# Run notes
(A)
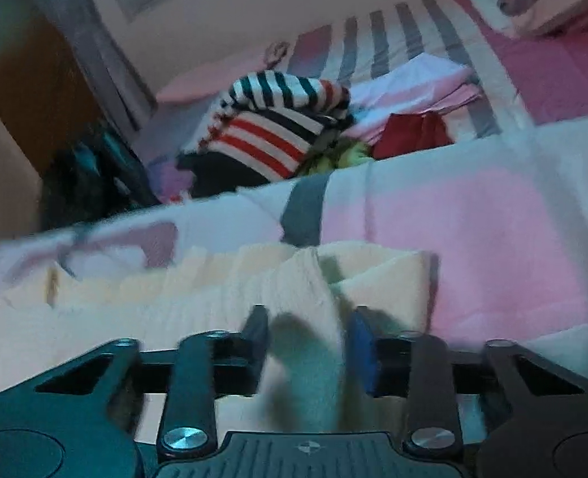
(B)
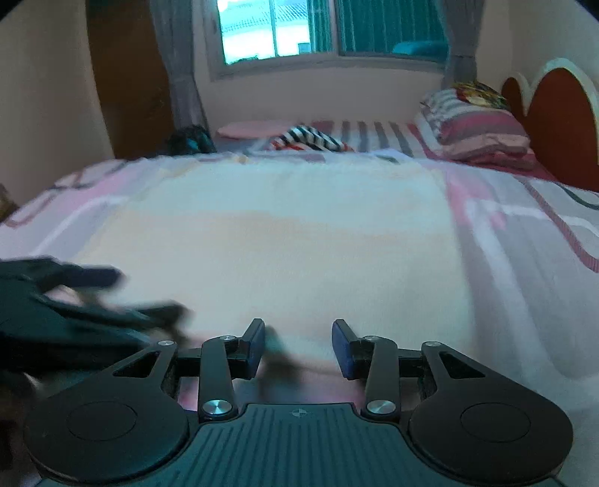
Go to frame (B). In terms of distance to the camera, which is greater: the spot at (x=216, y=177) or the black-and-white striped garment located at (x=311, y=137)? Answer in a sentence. Between the spot at (x=216, y=177) and the black-and-white striped garment located at (x=311, y=137), the object deeper in the scene is the black-and-white striped garment located at (x=311, y=137).
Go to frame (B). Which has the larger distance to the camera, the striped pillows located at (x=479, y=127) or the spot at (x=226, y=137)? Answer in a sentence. When the striped pillows located at (x=479, y=127) and the spot at (x=226, y=137) are compared by camera distance, the farther is the spot at (x=226, y=137).
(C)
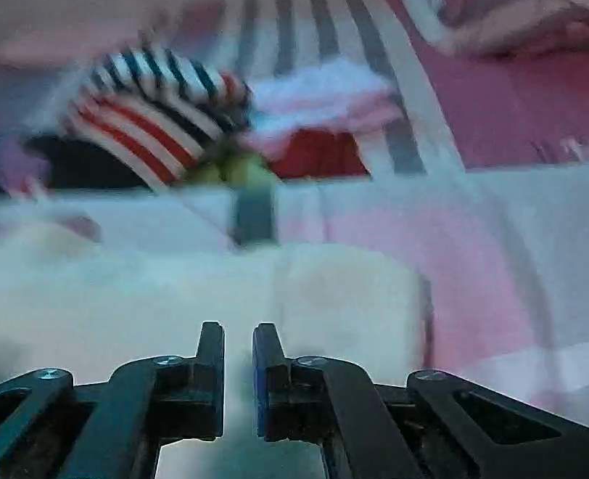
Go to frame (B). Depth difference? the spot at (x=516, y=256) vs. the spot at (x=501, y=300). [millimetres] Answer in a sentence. The depth gap between the spot at (x=501, y=300) and the farther spot at (x=516, y=256) is 32 mm.
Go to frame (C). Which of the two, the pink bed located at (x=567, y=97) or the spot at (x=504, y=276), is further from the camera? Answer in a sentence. Out of the pink bed located at (x=567, y=97) and the spot at (x=504, y=276), the one further from the camera is the pink bed located at (x=567, y=97).
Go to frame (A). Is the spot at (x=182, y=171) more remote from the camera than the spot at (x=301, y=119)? Yes.
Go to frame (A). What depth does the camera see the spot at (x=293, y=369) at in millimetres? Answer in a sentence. The spot at (x=293, y=369) lies at roughly 138 mm from the camera.
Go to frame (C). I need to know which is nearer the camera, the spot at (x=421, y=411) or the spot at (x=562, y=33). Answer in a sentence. Depth-wise, of the spot at (x=421, y=411) and the spot at (x=562, y=33), the nearer is the spot at (x=421, y=411).
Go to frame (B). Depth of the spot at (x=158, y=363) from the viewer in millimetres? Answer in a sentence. The spot at (x=158, y=363) is at a depth of 73 mm.
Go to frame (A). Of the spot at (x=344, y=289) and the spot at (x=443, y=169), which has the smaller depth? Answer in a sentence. Of the spot at (x=344, y=289) and the spot at (x=443, y=169), the shallower in depth is the spot at (x=344, y=289).
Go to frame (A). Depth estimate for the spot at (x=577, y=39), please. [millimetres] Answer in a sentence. As far as I can tell, the spot at (x=577, y=39) is 734 mm from the camera.
